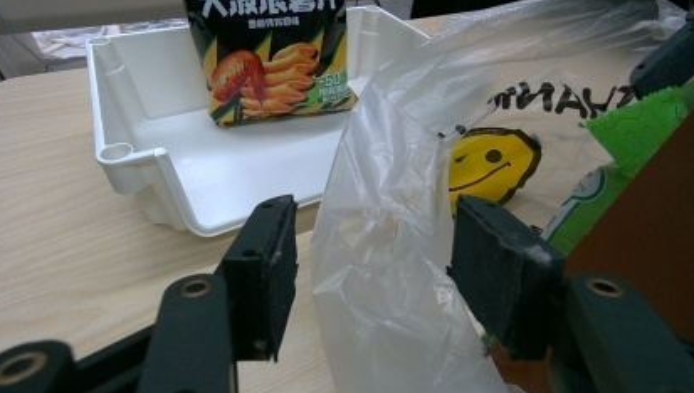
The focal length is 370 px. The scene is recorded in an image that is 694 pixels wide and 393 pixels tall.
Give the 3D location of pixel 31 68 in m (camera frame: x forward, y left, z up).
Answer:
(1.461, 1.277, 0.520)

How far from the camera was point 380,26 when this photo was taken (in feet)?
1.342

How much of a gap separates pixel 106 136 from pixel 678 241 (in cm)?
26.8

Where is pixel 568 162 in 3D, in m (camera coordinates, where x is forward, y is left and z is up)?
(0.273, -0.167, 0.026)

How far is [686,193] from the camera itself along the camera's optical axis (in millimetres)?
98

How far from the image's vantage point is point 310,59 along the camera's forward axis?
0.317m

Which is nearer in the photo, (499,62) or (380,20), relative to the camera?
(499,62)

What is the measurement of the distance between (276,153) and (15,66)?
1.594m

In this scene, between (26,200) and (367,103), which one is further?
(26,200)

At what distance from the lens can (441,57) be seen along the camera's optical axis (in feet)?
0.743

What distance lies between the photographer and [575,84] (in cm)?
24.7

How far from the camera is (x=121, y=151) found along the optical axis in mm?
206

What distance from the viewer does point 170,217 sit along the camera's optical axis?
0.801 ft

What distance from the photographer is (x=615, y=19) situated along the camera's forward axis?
22.4 centimetres

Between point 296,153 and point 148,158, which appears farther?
point 296,153

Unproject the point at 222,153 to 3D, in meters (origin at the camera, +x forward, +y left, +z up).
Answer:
(0.330, 0.113, 0.039)

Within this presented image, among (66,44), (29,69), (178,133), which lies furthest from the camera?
(66,44)

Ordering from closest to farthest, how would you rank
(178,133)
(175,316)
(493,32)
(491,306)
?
(175,316) → (491,306) → (493,32) → (178,133)

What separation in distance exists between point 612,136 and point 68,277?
303 millimetres

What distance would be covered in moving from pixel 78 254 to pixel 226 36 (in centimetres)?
19.6

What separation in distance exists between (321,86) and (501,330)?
29.7 cm

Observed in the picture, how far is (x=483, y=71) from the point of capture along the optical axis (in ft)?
0.780

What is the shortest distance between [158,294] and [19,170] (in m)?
0.189
